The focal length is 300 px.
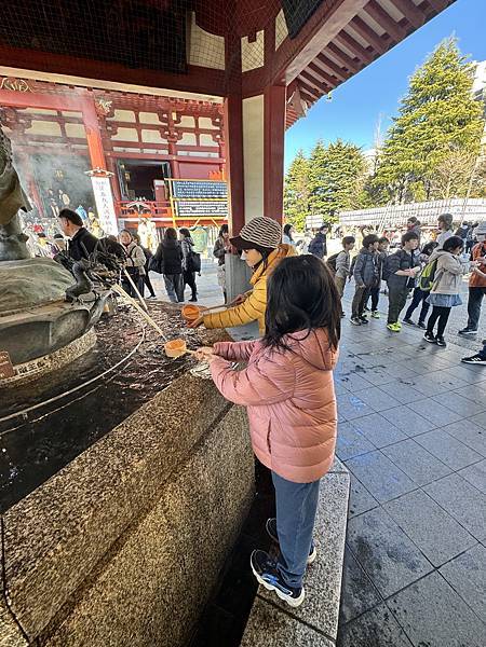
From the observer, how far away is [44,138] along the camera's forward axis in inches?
509

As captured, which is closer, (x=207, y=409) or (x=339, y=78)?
(x=207, y=409)

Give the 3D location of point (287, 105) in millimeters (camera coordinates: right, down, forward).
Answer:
(937, -4573, 6238)

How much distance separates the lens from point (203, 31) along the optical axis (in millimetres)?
4758

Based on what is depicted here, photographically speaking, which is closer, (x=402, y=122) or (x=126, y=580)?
(x=126, y=580)

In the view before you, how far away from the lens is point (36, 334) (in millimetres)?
1590

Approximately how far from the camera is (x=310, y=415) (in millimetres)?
1177

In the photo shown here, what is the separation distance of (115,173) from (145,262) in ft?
34.4

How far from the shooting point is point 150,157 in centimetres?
1404

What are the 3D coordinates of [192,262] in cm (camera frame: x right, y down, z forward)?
(-122, -148, 725)

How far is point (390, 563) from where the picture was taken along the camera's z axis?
1.73 m

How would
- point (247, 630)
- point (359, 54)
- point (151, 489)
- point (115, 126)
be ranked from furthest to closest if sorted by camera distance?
point (115, 126) → point (359, 54) → point (247, 630) → point (151, 489)

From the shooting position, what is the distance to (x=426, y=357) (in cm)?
438

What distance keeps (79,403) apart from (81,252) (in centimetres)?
280

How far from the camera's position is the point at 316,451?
1.22m

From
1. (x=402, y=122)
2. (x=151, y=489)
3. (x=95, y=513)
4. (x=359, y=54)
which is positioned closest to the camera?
(x=95, y=513)

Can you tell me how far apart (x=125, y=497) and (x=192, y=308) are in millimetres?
1383

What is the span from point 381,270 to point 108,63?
5.71m

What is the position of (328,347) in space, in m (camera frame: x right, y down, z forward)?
(0.32, 0.09, 1.12)

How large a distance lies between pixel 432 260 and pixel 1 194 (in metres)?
5.44

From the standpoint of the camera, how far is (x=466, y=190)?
2172cm

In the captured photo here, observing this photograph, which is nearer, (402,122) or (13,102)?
(13,102)

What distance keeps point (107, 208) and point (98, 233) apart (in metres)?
1.27
